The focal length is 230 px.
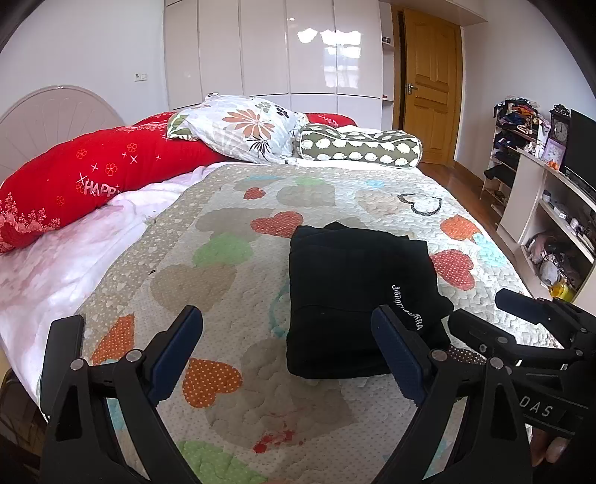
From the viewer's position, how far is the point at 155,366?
0.204 ft

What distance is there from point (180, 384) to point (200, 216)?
339 mm

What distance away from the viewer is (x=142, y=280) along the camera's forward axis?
0.987 ft

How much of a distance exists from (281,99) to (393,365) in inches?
88.10

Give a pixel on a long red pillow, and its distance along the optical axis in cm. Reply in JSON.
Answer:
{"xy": [93, 179], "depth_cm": 47.7}

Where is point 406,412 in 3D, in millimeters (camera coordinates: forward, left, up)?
(146, -111, -155)

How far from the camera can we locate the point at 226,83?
1.79 meters

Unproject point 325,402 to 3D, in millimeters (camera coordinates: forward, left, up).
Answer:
(168, -35, -143)

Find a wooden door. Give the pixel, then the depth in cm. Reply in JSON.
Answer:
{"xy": [432, 82], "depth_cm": 185.4}

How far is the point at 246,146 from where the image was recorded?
0.65 meters

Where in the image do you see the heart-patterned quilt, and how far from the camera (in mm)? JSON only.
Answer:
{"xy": [224, 261], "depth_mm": 333}

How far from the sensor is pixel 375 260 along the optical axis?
0.830 feet

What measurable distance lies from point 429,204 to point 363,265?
32.0 cm

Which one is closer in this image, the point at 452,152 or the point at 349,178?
the point at 349,178

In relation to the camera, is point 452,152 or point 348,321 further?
point 452,152

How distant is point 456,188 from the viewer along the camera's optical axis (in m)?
1.89

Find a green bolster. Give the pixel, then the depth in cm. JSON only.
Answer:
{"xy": [361, 147], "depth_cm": 64.7}

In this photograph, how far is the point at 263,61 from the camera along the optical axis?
162.7cm

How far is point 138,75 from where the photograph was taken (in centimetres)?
133.8

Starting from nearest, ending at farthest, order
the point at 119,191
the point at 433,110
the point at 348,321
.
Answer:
1. the point at 348,321
2. the point at 119,191
3. the point at 433,110

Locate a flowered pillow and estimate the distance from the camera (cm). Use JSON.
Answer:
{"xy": [246, 130], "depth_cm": 65.9}

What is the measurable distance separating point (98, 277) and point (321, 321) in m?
0.38
